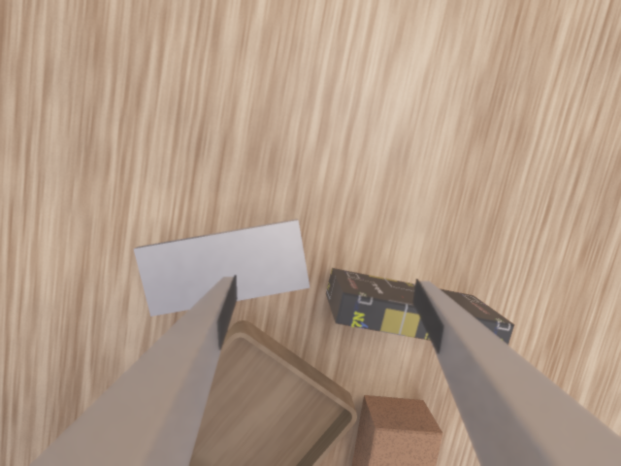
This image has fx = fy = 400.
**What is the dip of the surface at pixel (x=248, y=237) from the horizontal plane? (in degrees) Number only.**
0

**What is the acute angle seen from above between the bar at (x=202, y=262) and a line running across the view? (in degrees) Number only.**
9

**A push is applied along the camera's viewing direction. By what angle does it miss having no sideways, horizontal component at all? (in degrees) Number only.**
11

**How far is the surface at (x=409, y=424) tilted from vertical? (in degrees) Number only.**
0

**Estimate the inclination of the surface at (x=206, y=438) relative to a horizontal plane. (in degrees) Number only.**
0

